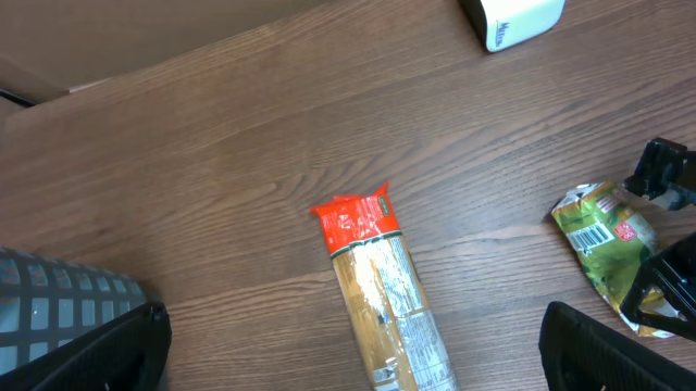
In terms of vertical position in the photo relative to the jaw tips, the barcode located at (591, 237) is further up.
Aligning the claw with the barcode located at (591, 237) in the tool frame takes 22 centimetres to the right and 10 centimetres down.
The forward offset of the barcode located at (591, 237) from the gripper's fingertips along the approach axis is 20 centimetres.
